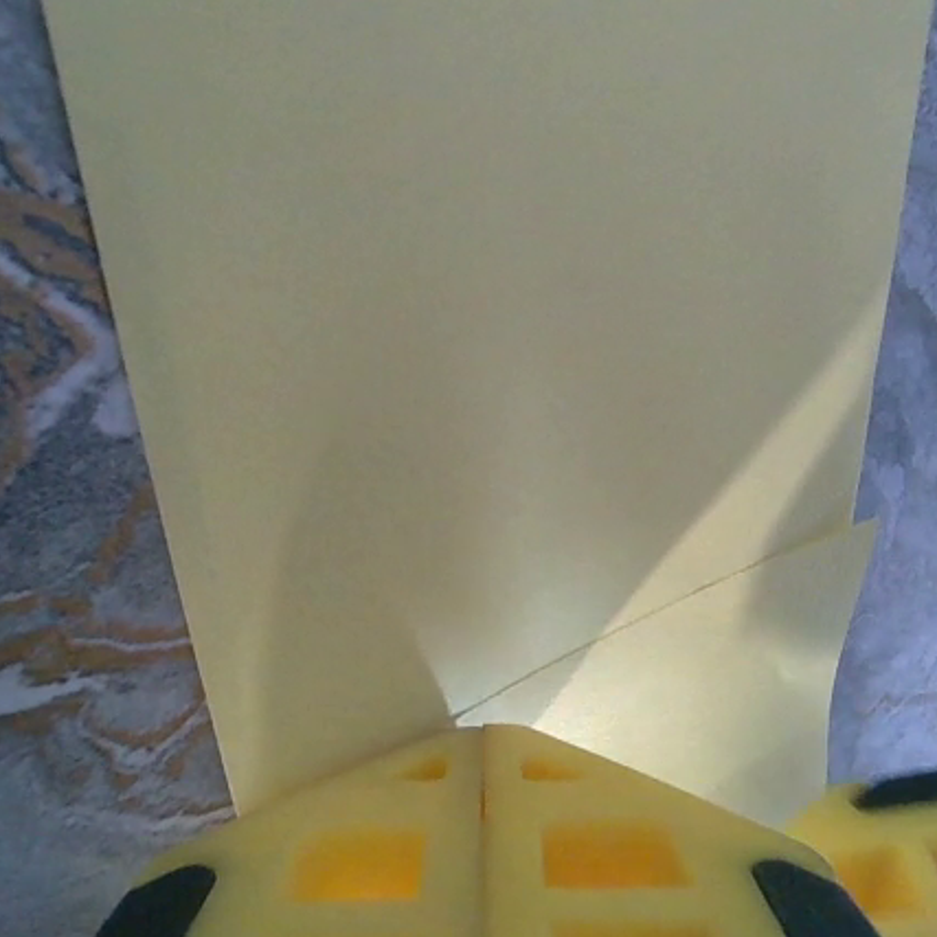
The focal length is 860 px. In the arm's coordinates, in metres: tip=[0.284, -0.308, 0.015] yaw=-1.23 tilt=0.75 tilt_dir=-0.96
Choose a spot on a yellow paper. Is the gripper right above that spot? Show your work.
Yellow paper: pixel (492, 224)
Going straight down, the gripper lands at: (466, 769)
Offset right in the picture ≈ 0.002 m
Offset up in the picture ≈ 0.058 m
Picture right, in the arm's axes = (cos(yaw), sin(yaw)) = (cos(-1.23), sin(-1.23)) = (0.334, -0.942)
Picture up, in the arm's axes = (-sin(yaw), cos(yaw)) = (0.942, 0.334)
Move = offset right · picture right + offset up · picture up = 0.002 · (0.334, -0.942) + 0.058 · (0.942, 0.334) = (0.055, 0.017) m
Target = tip + move = (0.284, -0.308) + (0.055, 0.017) = (0.339, -0.291) m
Distance to move = √(0.055² + 0.017²) = 0.058 m
Lined up (within 0.02 m)? 0.058 ≥ 0.02, so no
